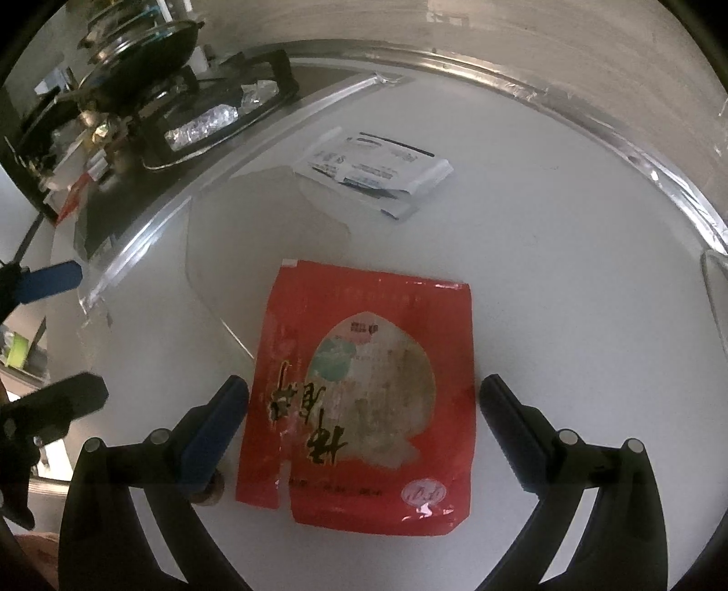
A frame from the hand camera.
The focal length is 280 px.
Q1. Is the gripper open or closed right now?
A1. It's open.

Q2. How far is the white sachet located at (378,168) to the white counter located at (569,282)?
A2. Roughly 13.9 cm in a straight line.

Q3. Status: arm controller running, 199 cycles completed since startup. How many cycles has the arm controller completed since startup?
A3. It has completed 199 cycles since startup.

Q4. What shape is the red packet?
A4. The red packet is flat and roughly rectangular.

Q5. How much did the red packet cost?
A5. Can't tell from the photo.

Q6. Is the white sachet located at (378,168) at less than 7.6 cm from the camera?
A6. No.

